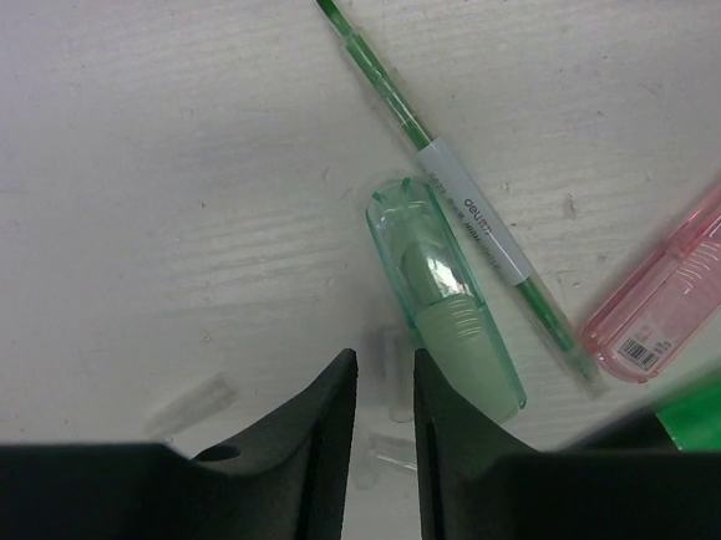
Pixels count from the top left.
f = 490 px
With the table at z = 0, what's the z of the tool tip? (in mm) The tips are 15 millimeters up.
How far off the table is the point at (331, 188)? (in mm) It's 0 millimeters up.
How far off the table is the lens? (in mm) The camera is at 143 millimeters.
